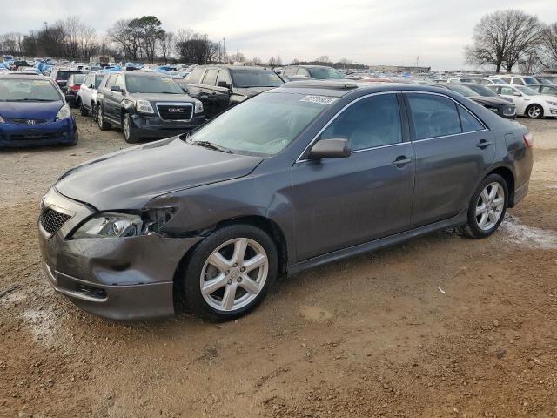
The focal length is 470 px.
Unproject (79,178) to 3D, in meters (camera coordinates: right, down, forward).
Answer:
(-1.46, -0.23, 3.42)

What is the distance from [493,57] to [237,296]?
3199 inches

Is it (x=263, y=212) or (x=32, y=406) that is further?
(x=263, y=212)

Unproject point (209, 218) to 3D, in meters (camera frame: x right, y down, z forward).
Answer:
(-0.45, 0.06, 3.03)

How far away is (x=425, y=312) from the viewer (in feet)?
11.4

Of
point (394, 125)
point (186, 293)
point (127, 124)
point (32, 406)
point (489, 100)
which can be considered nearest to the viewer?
point (32, 406)

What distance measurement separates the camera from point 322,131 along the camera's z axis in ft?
11.9

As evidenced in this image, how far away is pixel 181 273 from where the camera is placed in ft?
10.1

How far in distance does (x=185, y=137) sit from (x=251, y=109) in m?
0.68

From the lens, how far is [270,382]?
2.69 meters

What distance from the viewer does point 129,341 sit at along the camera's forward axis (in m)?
3.06

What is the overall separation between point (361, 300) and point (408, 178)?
1155 millimetres

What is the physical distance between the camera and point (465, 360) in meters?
2.90

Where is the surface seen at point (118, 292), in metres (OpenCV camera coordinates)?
(-0.98, 0.51, 2.86)

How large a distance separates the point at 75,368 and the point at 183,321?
29.8 inches

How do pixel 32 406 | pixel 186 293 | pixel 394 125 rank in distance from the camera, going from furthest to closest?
1. pixel 394 125
2. pixel 186 293
3. pixel 32 406

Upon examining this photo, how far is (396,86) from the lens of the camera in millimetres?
4262

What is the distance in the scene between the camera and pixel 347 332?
3197 mm

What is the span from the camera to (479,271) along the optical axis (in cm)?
421

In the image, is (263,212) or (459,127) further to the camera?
(459,127)

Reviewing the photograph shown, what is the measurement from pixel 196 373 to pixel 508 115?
17.4 meters

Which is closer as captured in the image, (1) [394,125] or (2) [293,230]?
(2) [293,230]

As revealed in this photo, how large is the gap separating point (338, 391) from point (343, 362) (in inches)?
10.5
